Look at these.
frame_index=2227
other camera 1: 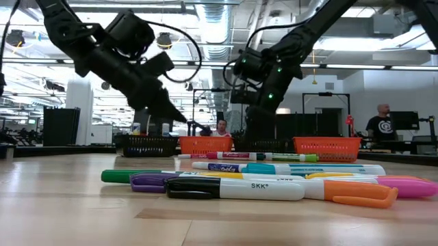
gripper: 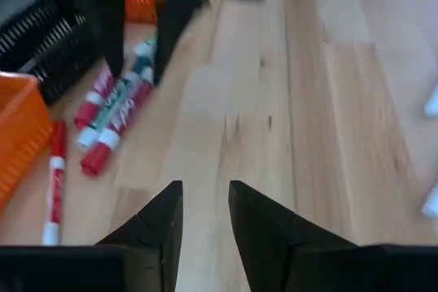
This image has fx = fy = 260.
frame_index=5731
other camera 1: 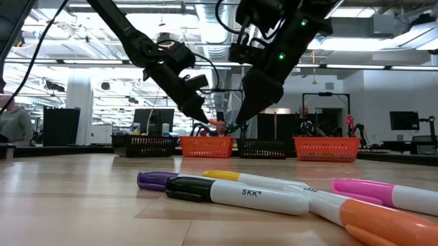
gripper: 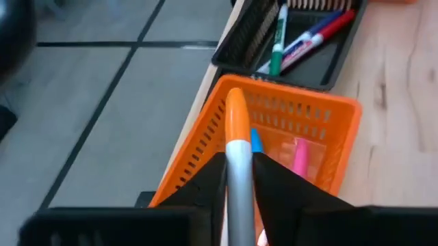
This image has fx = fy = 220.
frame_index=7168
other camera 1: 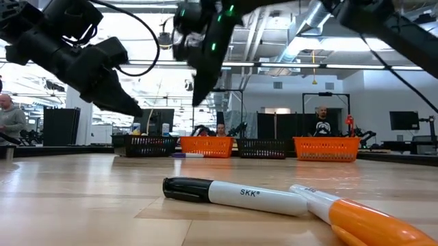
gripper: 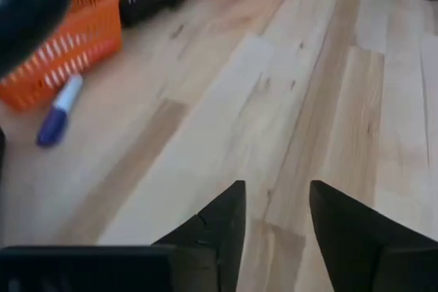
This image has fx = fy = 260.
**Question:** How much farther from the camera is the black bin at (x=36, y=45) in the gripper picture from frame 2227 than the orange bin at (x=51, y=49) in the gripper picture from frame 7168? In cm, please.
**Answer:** 11.0 centimetres

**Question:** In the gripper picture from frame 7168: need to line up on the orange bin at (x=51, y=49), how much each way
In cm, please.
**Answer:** left: 18.9 centimetres; up: 5.9 centimetres

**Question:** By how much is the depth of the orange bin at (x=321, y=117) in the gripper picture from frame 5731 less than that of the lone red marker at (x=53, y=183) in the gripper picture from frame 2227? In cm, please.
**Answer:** 3.9 centimetres

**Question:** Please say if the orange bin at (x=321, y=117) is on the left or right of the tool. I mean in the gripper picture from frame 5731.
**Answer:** right

